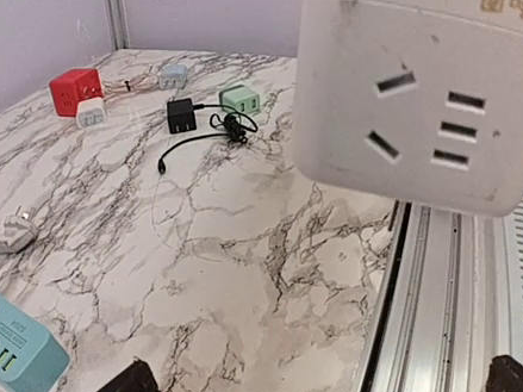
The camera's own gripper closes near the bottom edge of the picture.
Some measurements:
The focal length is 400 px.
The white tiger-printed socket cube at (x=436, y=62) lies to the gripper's right.
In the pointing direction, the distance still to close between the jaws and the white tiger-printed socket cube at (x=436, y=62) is 0.01 m.
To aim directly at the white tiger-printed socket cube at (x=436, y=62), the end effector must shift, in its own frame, up.
